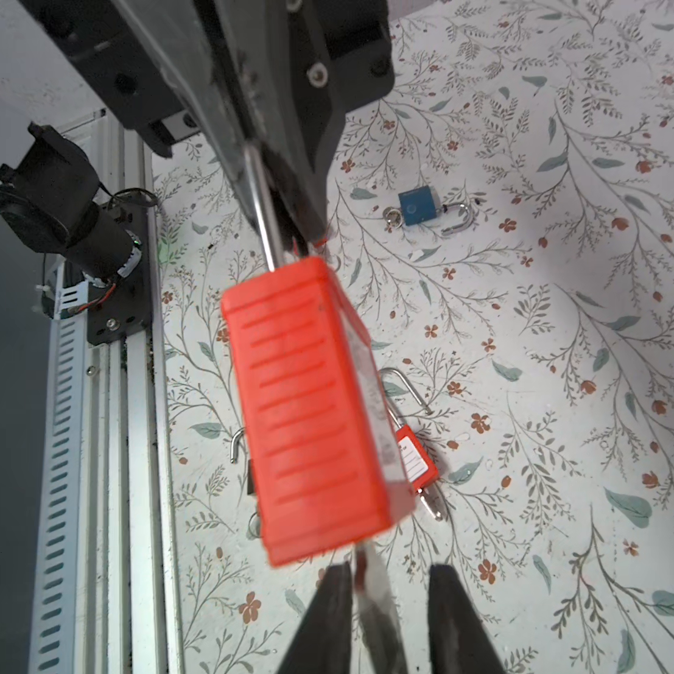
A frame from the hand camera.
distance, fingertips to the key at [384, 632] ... 2.1 cm
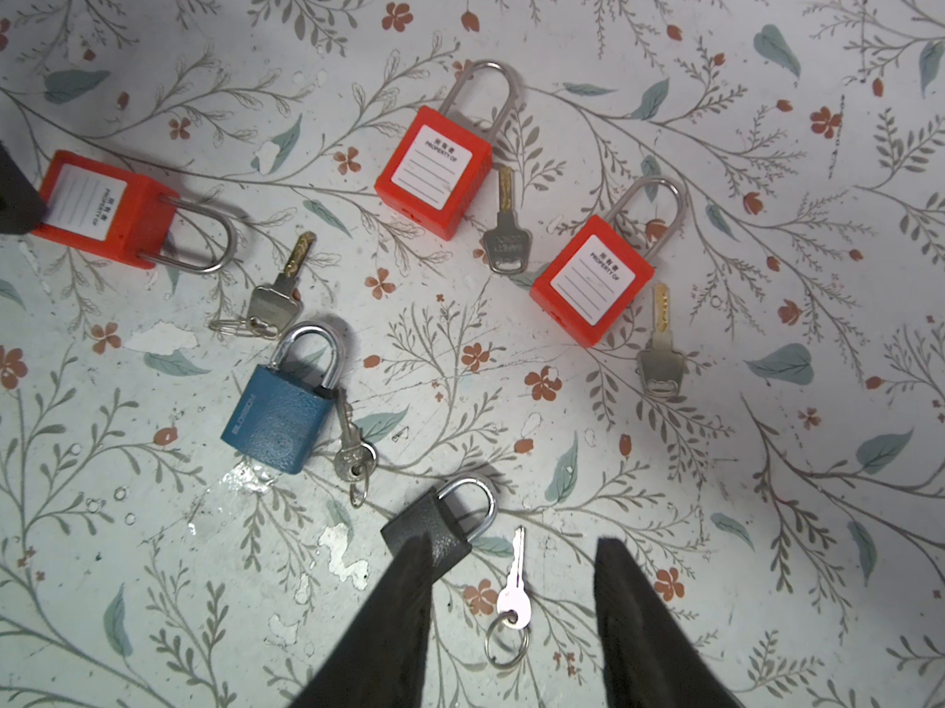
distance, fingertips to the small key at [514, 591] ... 12.0 cm
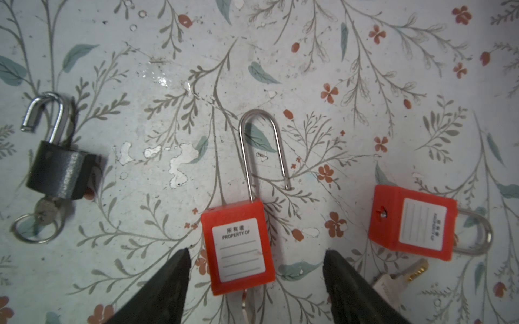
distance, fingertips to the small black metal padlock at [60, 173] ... 12.7 cm
